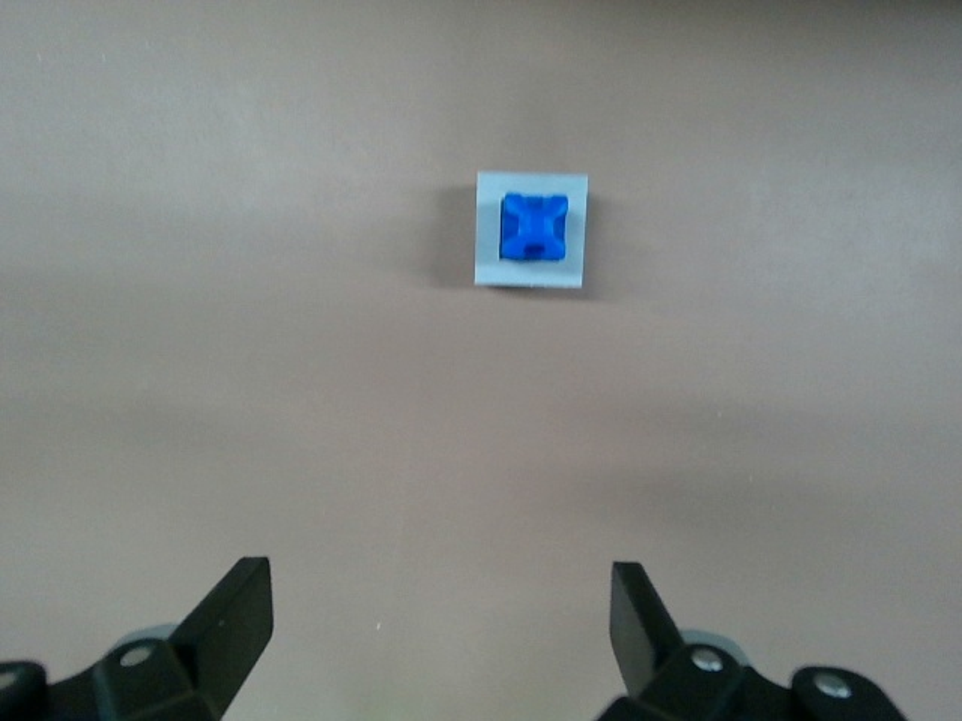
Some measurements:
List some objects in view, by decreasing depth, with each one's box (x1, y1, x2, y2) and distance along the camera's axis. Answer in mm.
- light blue square block: [475, 171, 588, 288]; 484 mm
- blue plastic cube: [501, 194, 568, 261]; 416 mm

